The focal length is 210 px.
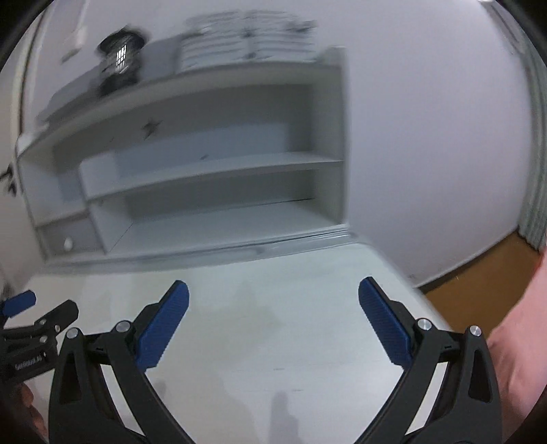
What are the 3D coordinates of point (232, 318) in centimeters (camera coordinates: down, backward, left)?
(10.5, -21.4, 4.7)

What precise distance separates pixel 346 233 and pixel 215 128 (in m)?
0.352

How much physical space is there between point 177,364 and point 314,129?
1.579ft

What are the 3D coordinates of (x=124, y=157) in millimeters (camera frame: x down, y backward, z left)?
(-162, -392, 364)

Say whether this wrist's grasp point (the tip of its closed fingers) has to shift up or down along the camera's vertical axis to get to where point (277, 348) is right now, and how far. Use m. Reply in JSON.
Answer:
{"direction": "down", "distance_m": 0.083}

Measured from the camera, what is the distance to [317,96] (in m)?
0.383

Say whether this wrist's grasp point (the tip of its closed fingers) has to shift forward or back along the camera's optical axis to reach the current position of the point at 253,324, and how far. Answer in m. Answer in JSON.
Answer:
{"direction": "forward", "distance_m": 0.077}

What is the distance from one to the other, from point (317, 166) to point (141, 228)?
0.421m

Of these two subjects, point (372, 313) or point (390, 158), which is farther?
point (390, 158)

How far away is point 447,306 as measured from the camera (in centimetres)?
83.9

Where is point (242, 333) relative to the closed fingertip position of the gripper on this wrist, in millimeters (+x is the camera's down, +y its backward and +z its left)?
(77, -66, 35)

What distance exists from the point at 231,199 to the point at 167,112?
0.266 m

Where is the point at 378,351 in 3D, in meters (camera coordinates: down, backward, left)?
(0.124, -0.159, -0.100)

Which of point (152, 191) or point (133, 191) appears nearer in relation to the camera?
point (133, 191)

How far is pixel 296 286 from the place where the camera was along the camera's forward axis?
0.846 ft

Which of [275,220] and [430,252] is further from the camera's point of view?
[430,252]

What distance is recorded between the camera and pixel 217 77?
305 millimetres

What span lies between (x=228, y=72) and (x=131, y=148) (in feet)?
0.944

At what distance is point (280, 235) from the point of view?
37.4cm

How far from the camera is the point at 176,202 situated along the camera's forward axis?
18.56 inches

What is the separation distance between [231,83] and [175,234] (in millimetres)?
334

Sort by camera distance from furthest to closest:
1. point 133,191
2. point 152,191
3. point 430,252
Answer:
1. point 430,252
2. point 152,191
3. point 133,191

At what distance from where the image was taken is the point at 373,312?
0.301 ft

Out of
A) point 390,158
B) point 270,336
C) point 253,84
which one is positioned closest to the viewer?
point 270,336

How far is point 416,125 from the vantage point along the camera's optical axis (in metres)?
0.523

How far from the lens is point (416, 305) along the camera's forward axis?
0.200m

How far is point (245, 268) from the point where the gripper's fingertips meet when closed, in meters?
0.175
